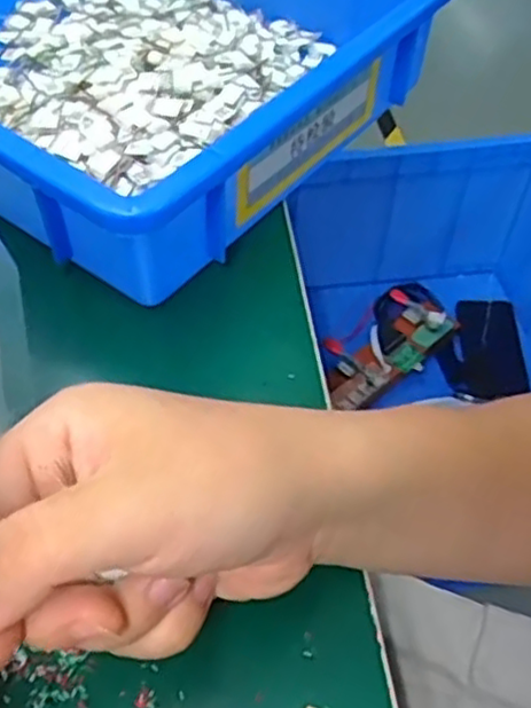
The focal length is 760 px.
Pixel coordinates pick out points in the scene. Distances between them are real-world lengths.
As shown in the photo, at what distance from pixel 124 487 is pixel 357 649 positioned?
0.126 m

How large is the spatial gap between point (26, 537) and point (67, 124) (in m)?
0.300

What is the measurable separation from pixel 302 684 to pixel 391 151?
0.747 metres

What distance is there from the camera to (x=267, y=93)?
1.500 ft

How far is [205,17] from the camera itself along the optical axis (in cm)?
50.1

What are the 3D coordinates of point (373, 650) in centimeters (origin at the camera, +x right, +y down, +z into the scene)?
(3.9, 10.7, 28.1)

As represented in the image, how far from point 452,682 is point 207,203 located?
11.90 inches

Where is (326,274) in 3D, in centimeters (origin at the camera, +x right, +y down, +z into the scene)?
(8.4, -11.1, 104.9)

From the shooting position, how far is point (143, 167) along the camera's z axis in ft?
1.388

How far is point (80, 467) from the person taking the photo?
0.221 metres

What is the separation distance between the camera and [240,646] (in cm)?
27.7

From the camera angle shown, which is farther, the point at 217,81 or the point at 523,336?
the point at 523,336

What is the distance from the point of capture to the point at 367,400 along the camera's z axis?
95.0 cm

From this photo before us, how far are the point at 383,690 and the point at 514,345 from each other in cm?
88.7

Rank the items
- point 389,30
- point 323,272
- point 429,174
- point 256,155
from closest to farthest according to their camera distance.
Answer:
point 256,155 → point 389,30 → point 429,174 → point 323,272

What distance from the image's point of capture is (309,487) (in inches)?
9.04

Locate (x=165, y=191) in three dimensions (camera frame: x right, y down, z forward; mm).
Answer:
(-42, -69, 317)

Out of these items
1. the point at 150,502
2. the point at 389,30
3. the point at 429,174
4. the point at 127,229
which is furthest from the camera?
the point at 429,174

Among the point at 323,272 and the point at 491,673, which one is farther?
the point at 323,272

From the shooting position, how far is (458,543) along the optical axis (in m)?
0.291

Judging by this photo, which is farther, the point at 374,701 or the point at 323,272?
the point at 323,272

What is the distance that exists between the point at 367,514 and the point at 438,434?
0.041 m

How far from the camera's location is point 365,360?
96.6 centimetres
